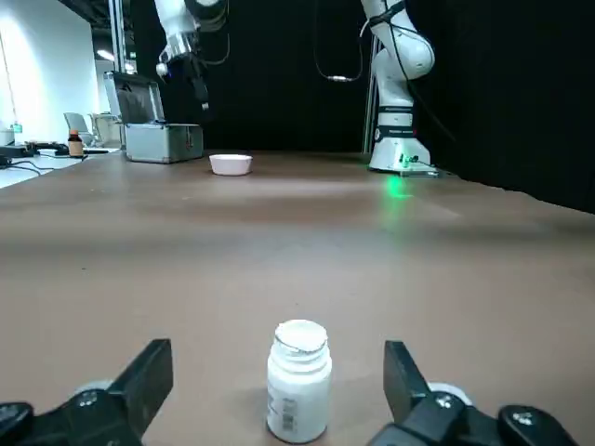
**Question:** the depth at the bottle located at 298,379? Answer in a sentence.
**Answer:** Its depth is about 17.5 cm.

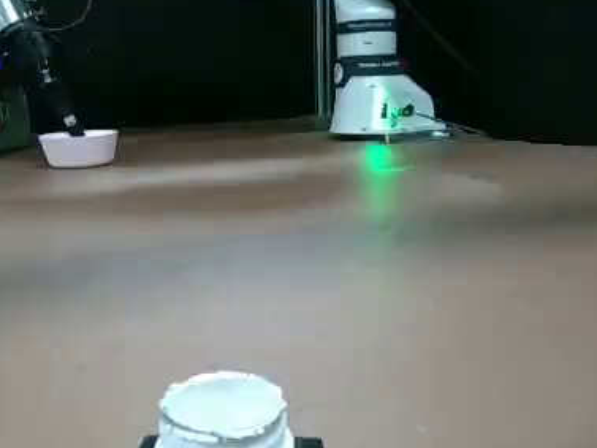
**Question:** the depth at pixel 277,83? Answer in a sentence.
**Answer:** Its depth is about 182.1 cm.

